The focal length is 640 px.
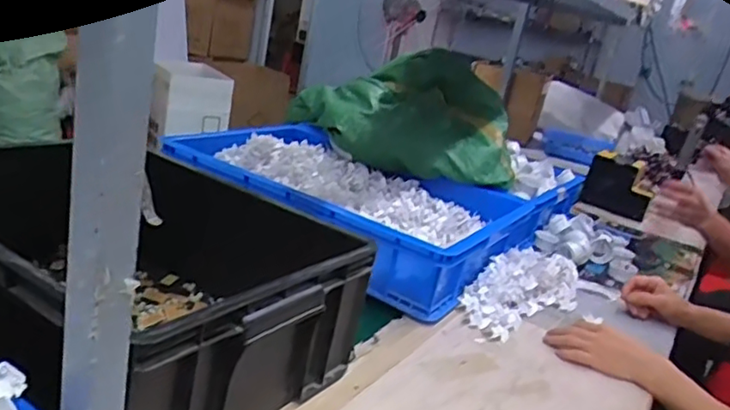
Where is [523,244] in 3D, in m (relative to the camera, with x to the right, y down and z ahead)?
(0.340, 0.084, 1.373)

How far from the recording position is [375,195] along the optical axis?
122.3cm

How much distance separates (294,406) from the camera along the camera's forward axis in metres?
0.699

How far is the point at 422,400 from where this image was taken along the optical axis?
29.87 inches

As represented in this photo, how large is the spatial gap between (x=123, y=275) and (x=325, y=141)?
1058 mm

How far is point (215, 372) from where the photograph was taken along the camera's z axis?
1.861 ft

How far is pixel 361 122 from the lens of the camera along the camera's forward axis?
1.303 metres

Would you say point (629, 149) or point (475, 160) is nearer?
point (475, 160)

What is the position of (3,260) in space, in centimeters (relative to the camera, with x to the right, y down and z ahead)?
(-29.9, 4.6, 52.9)

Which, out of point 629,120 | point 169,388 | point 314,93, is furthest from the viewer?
point 629,120

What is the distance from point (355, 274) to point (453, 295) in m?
0.344

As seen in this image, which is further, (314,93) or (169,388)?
(314,93)

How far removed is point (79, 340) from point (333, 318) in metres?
0.334

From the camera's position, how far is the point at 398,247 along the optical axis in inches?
37.86

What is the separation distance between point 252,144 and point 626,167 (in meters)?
1.199

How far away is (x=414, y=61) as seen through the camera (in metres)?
1.474

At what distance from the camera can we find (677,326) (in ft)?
3.796

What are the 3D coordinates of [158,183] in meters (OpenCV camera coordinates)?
(-0.292, -0.031, 0.906)

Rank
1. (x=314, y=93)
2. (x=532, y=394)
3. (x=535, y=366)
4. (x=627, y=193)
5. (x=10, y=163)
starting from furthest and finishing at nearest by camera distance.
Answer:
(x=627, y=193) → (x=314, y=93) → (x=535, y=366) → (x=532, y=394) → (x=10, y=163)

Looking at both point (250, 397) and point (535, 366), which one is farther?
point (535, 366)

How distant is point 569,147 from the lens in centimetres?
271.9

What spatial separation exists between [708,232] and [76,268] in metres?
1.558

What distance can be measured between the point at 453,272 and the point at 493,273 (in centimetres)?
13.9
